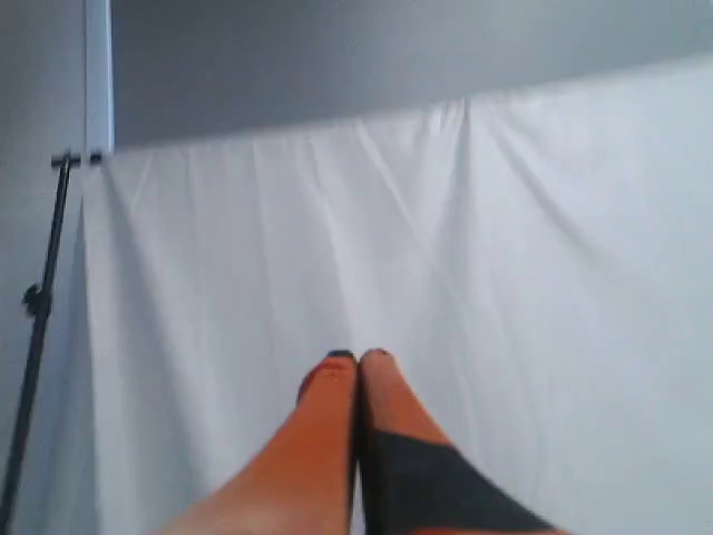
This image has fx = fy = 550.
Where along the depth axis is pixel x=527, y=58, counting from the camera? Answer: 83 centimeters
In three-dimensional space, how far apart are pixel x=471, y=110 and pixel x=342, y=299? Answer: 28 centimeters
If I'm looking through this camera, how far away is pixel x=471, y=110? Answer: 66 centimeters
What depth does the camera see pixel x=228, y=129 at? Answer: 81 centimeters
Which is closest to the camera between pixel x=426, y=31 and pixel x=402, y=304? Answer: Pixel x=402, y=304
